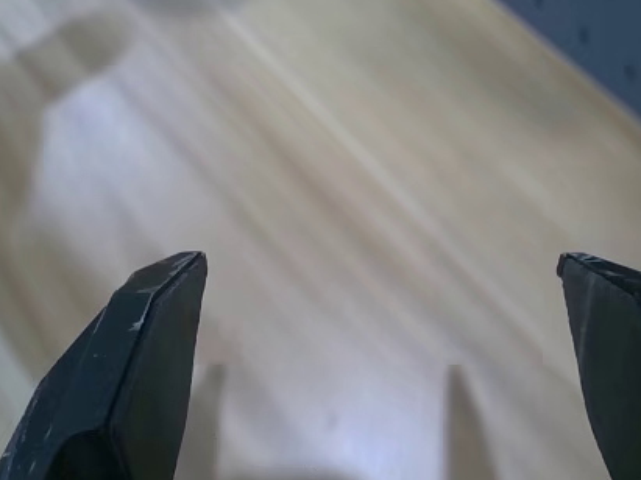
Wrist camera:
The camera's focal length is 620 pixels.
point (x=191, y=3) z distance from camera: 26.6 centimeters.
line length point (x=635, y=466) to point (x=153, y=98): 21.0 centimeters.
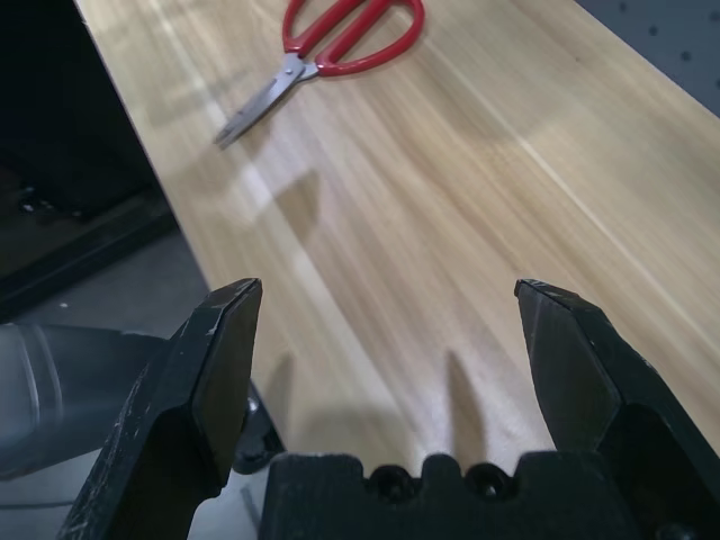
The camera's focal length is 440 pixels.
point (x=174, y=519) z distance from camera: 7.7 centimeters.
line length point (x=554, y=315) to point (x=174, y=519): 8.9 centimeters.
